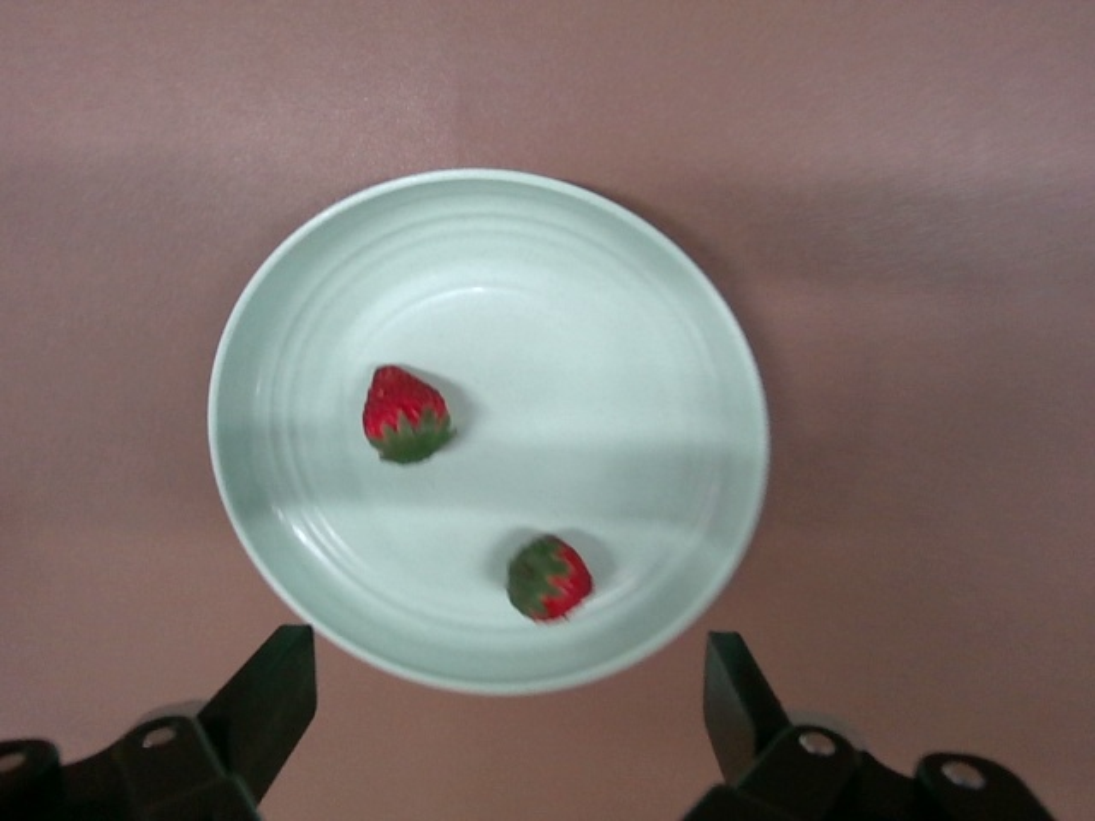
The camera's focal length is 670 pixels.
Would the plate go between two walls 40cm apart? Yes
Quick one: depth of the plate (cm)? 22.3
